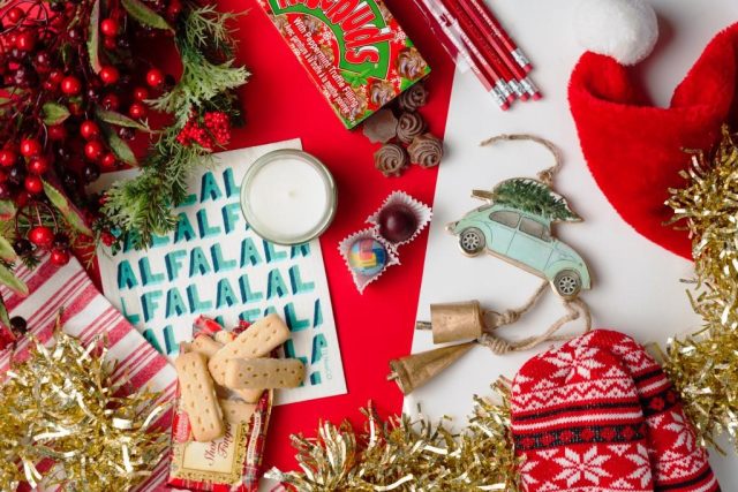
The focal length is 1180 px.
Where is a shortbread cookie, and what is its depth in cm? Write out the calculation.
Position in the image: (200, 396)
Opposite edges: (188, 353), (211, 440)
Size in the image = sqrt((211 - 188)^2 + (440 - 353)^2) = 90 px
True size: about 7.1 cm
Distance from the camera = focal length * true size / size in the image = 1180 * 7.1 / 90 = 93.1 cm
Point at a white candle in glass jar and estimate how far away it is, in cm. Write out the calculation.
Position in the image: (288, 197)
Opposite edges: (249, 168), (328, 225)
Size in the image = sqrt((328 - 249)^2 + (225 - 168)^2) = 97 px
True size: about 7.5 cm
Distance from the camera = focal length * true size / size in the image = 1180 * 7.5 / 97 = 91.2 cm
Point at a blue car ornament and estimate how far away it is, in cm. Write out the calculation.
Position in the image: (525, 233)
Opposite edges: (472, 194), (590, 279)
Size in the image = sqrt((590 - 472)^2 + (279 - 194)^2) = 145 px
True size: about 11.5 cm
Distance from the camera = focal length * true size / size in the image = 1180 * 11.5 / 145 = 93.6 cm
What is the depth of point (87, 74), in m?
0.886
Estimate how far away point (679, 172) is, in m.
0.889
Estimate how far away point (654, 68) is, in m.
0.935
